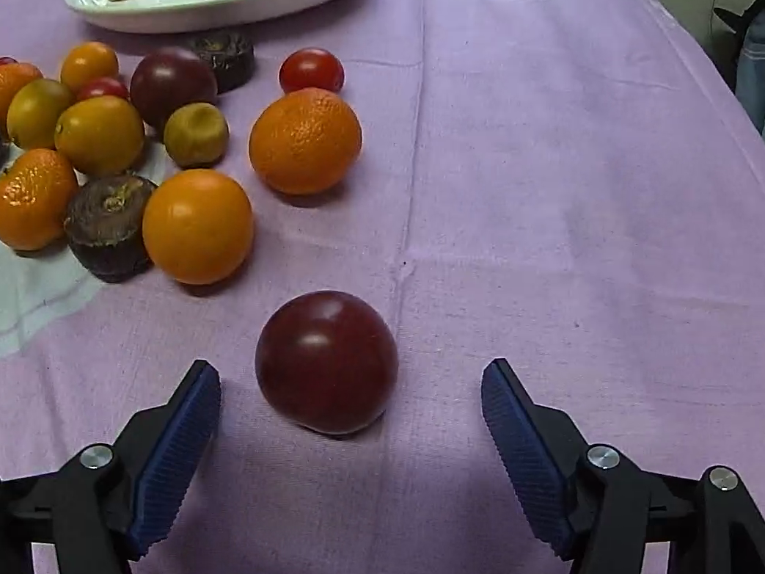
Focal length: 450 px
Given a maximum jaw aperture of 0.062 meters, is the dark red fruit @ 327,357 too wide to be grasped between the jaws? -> no
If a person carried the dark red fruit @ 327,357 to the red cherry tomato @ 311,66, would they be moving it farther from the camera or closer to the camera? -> farther
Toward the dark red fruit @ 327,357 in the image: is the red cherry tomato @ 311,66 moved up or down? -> down
